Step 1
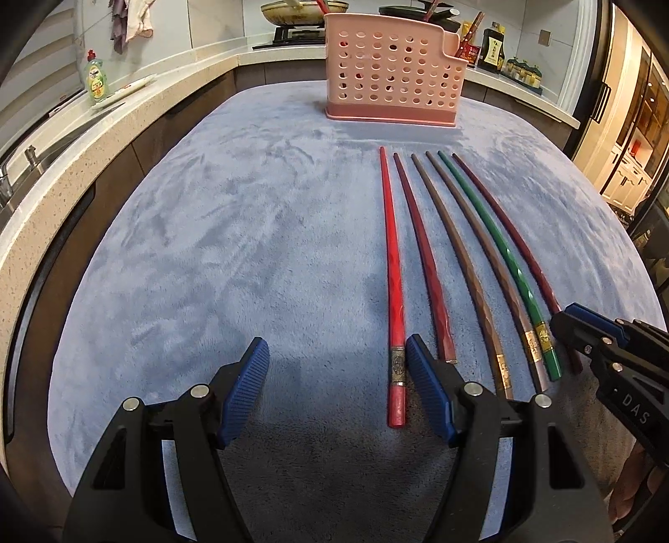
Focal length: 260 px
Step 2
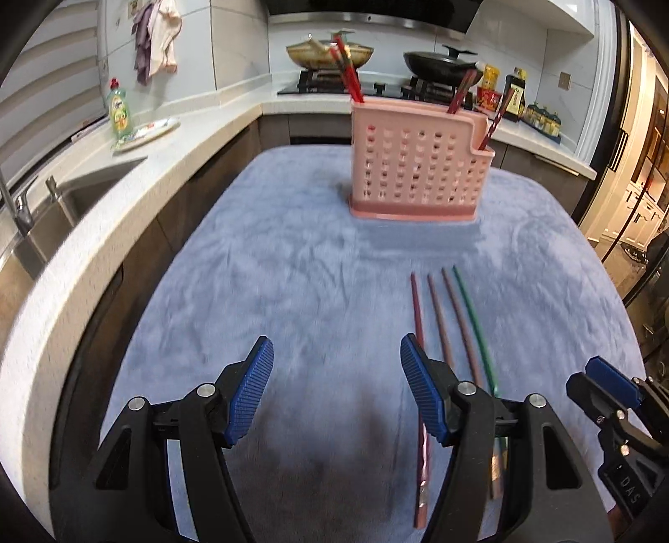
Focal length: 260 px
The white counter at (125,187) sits 0.274 m from the camera.
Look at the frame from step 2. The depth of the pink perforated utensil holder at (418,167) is 0.274 m.
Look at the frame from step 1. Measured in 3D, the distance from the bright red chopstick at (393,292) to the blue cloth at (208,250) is 0.122 m.
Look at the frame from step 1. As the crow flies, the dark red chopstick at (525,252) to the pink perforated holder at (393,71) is 0.247 m.
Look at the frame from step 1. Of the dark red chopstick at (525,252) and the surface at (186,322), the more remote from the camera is the dark red chopstick at (525,252).
